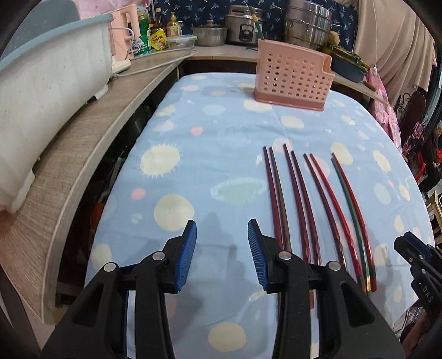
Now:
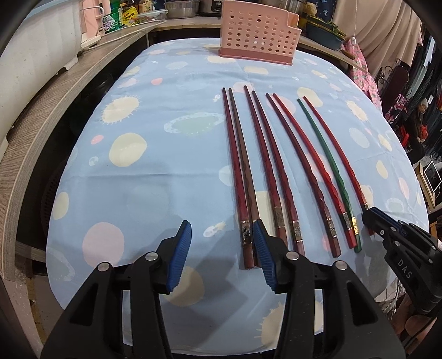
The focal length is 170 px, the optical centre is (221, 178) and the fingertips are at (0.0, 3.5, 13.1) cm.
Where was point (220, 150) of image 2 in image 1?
[265, 222]
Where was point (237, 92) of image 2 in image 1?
[277, 151]
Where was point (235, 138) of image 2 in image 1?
[278, 210]
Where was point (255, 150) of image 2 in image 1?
[294, 221]
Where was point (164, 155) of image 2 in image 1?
[211, 223]
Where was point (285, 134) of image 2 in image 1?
[321, 203]
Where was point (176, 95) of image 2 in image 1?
[218, 152]
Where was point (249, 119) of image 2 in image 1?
[290, 187]
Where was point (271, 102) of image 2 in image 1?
[308, 164]
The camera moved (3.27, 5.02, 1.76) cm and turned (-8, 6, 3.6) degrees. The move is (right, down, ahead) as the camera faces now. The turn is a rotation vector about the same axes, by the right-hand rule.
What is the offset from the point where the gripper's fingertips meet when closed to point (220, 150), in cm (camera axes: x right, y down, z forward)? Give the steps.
Match in image 1: (265, 222)
Lens distortion: small
With the camera's turn undone = (265, 222) rotated by (8, -6, -3.6) degrees = (247, 195)
Parallax in y = 195 - 150 = 45 px
Pixels from centre = 195 - 178 = 17 px
Depth = (focal length · move down - pixels from centre · move ahead) / parallax = (170 · 5.02 - 17 · 1.76) / 45 = (853.4 - 29.92) / 45 = 823.48 / 45 = 18.3 cm
Right of the camera = (x - centre x) · depth / focal length = (220 - 221) · 18.3 / 170 = -0.1 cm
Down from the camera = (y - centre y) · depth / focal length = (150 - 178) · 18.3 / 170 = -3.0 cm
From the fingertips = (right, down, depth) - fingertips = (-0.1, -3.0, 18.3) - (0.0, 3.5, 13.1) = (-0.1, -6.5, 5.2) cm
Would the fingertips close on that exact spot? no
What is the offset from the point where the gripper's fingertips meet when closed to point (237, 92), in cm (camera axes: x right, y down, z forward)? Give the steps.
Match in image 1: (277, 151)
Lens distortion: too large to triangulate
Depth ≈ 23.3 cm
Right of the camera ≈ 2.4 cm
Down from the camera ≈ -13.1 cm
From the fingertips = (right, down, depth) - fingertips = (2.4, -13.1, 23.3) - (0.0, 3.5, 13.1) = (2.4, -16.6, 10.2) cm
Would the fingertips close on that exact spot? no
